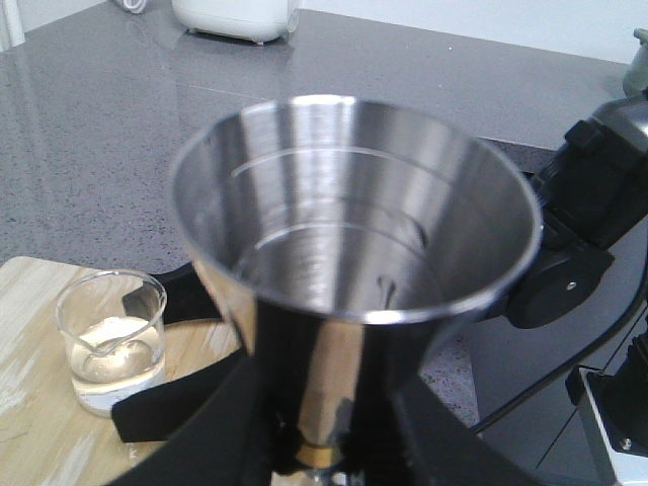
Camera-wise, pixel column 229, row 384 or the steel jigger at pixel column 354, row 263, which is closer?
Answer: Pixel column 229, row 384
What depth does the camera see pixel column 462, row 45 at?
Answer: 44.3 inches
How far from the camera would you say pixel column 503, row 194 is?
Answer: 3.3 inches
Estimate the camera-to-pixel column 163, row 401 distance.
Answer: 8.7 inches
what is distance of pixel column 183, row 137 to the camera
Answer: 22.3 inches
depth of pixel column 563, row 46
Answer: 46.3 inches
